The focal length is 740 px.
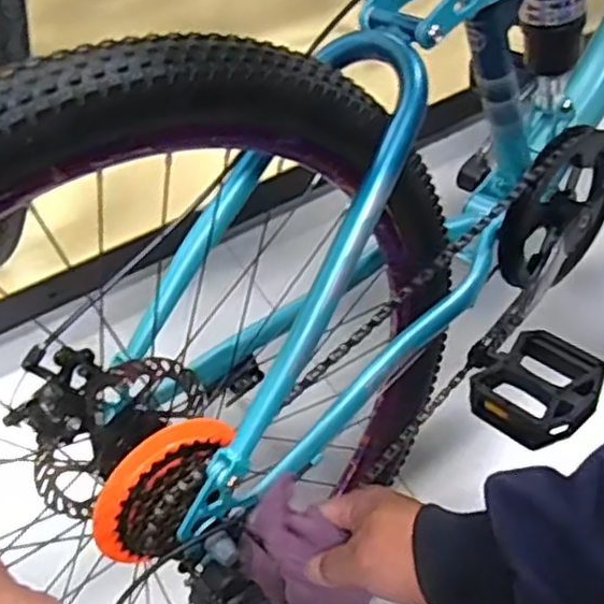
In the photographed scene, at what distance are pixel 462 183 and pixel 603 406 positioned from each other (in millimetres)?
375

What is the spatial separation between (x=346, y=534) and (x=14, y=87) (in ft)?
1.193

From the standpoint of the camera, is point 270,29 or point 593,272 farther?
point 270,29

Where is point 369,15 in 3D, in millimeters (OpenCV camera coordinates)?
(49, -209, 551)

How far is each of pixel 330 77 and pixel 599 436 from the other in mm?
655

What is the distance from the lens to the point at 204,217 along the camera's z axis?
535 mm

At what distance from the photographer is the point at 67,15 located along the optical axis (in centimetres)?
124.8

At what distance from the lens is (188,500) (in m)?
0.530

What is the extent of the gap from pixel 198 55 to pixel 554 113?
430mm

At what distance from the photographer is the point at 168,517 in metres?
0.522

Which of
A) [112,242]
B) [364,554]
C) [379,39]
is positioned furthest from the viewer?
[112,242]

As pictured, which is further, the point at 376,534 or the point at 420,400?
the point at 420,400

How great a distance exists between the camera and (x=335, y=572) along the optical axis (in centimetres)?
50.2

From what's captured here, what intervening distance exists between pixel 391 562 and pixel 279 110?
30.0 cm

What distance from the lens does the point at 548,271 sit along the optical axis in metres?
0.697

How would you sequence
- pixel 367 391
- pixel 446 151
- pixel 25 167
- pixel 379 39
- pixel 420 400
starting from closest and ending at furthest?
1. pixel 25 167
2. pixel 379 39
3. pixel 367 391
4. pixel 420 400
5. pixel 446 151

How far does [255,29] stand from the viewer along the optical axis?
134.6 centimetres

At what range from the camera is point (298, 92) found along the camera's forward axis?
0.474 metres

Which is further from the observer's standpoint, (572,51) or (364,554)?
(572,51)

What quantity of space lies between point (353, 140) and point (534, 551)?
29.7cm

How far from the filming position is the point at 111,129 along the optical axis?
1.308ft

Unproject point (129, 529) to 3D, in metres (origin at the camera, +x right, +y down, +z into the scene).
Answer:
(-0.125, 0.165, 0.528)

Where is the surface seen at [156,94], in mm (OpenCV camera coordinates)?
(-79, -112, 401)
